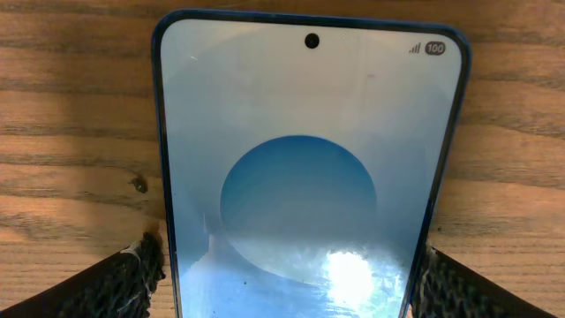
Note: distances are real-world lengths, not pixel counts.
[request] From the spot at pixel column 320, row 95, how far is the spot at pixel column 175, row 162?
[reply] Somewhere around 43 mm.
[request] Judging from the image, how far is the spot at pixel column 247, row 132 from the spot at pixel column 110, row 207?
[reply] Close to 53 mm.
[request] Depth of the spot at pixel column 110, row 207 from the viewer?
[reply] Roughly 91 mm from the viewpoint.
